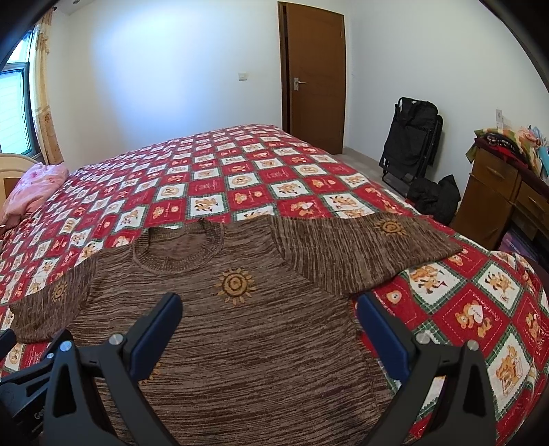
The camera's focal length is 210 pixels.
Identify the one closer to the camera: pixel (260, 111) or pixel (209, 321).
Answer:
pixel (209, 321)
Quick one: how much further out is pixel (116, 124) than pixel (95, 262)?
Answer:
1.25m
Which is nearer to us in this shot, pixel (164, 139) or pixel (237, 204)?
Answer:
pixel (237, 204)
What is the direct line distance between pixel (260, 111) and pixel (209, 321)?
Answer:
2.35m
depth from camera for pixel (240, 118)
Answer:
2.04m
